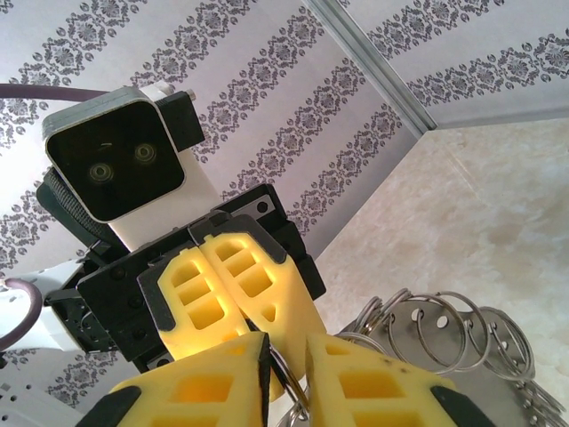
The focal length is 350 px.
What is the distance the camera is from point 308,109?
2.457 feet

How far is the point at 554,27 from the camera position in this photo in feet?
1.44

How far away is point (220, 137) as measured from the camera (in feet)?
2.34

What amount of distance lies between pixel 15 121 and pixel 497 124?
2.819 ft

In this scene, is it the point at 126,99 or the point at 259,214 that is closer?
the point at 126,99

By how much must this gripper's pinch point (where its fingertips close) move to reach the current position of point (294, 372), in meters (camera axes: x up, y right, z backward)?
(-0.008, 0.002, -0.005)

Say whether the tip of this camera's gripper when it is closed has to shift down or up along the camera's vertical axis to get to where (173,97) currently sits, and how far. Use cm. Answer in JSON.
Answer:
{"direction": "up", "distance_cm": 8.5}

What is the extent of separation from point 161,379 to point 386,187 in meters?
0.72

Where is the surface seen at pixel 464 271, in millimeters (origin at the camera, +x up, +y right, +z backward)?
(-68, 223, -431)

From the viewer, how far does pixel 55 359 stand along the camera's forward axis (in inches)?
27.69

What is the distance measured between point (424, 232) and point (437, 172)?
0.486 feet

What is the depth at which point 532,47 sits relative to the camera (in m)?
0.48

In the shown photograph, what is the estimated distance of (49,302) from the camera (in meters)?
0.25

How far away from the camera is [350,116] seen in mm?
774

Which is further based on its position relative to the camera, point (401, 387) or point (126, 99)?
point (126, 99)

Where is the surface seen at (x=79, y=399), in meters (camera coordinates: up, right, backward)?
(-0.385, -0.433, -0.729)

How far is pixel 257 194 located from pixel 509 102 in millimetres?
589

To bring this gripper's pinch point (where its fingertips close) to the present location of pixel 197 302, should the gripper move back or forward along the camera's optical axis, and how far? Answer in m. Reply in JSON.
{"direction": "forward", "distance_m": 0.024}

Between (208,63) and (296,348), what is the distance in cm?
68.8

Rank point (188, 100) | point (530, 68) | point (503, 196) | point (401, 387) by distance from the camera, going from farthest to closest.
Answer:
1. point (530, 68)
2. point (503, 196)
3. point (188, 100)
4. point (401, 387)

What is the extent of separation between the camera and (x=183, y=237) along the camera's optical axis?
15.8 centimetres

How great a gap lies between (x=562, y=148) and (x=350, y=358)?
1.710 ft

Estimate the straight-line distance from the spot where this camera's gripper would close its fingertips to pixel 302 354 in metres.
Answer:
0.01

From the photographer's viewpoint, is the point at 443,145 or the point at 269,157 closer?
the point at 443,145

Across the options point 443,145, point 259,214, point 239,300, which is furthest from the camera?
point 443,145

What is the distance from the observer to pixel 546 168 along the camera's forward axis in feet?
1.45

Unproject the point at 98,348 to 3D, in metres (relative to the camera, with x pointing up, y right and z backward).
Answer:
(-0.099, -0.141, -0.262)
